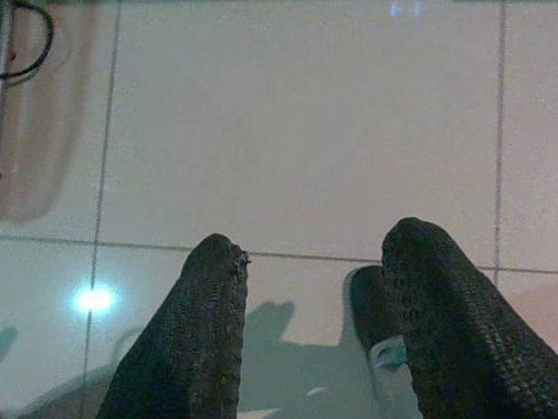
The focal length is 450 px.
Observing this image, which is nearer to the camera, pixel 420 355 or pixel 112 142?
pixel 420 355

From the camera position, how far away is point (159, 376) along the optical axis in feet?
0.203

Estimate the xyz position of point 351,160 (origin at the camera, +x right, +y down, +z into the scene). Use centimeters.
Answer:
(9.5, -6.3, 58.8)

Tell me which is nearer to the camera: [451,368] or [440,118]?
[451,368]

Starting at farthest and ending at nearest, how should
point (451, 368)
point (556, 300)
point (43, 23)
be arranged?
point (43, 23) → point (556, 300) → point (451, 368)

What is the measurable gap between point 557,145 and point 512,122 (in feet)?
0.205

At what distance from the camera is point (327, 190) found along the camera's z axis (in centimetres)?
59.0

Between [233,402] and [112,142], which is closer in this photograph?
[233,402]

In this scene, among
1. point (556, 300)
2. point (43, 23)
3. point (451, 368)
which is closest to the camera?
point (451, 368)

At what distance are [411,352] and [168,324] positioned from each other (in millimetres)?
47

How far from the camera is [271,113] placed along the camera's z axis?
1.992 ft

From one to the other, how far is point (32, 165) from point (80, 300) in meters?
0.207

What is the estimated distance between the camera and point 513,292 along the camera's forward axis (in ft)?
1.795

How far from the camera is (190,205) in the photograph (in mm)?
616

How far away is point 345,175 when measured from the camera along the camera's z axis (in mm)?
588

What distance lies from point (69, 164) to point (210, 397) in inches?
25.54

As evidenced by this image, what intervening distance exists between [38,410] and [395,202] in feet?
1.892

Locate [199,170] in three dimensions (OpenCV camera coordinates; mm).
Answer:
(-112, -52, 617)

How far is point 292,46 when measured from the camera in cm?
60.9

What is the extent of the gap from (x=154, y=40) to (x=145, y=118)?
0.113 metres

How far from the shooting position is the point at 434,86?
58.2 centimetres

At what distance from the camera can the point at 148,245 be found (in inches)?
24.32

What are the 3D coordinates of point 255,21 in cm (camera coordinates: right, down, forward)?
(-3.3, -25.9, 61.9)
